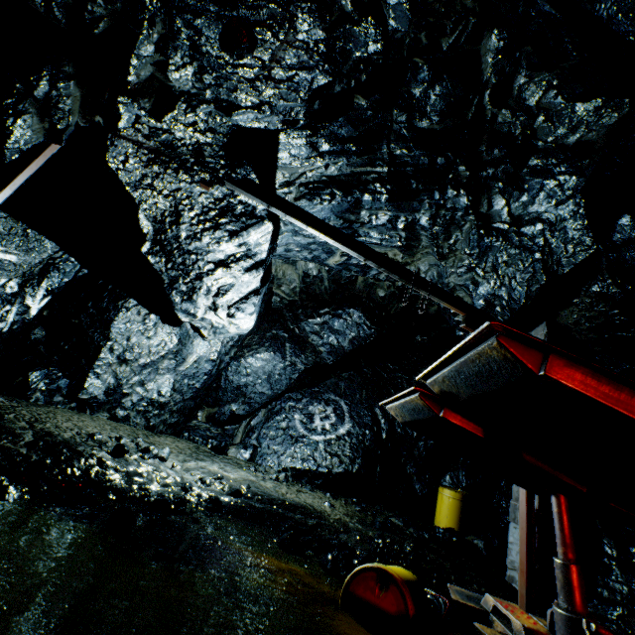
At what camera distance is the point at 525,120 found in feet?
15.2

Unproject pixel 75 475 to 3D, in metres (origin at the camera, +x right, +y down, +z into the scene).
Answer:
(-3.31, 2.17, 4.35)

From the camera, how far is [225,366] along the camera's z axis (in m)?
10.2

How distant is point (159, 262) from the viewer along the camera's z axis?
4.99m

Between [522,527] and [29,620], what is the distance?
5871mm

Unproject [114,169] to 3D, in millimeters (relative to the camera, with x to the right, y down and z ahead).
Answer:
(-2164, -1582, 3387)

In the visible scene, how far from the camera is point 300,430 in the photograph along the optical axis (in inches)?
401

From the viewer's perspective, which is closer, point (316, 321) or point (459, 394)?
point (459, 394)

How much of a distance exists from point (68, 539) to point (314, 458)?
7095 mm

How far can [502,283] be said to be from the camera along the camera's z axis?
627 centimetres

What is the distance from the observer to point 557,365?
183cm

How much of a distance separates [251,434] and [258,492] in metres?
3.93

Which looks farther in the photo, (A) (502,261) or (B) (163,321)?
(B) (163,321)

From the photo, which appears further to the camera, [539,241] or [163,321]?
[163,321]

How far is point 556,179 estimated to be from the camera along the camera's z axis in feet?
16.0

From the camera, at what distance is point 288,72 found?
2.60 m

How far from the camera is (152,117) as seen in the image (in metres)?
3.04

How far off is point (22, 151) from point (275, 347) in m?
8.35

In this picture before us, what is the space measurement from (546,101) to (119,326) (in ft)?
29.3

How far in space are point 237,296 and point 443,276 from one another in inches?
187

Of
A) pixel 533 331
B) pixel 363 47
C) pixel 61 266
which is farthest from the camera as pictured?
pixel 533 331

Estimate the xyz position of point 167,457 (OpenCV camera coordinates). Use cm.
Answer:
(-294, 275, 622)

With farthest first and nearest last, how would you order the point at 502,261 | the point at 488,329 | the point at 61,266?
the point at 61,266, the point at 502,261, the point at 488,329
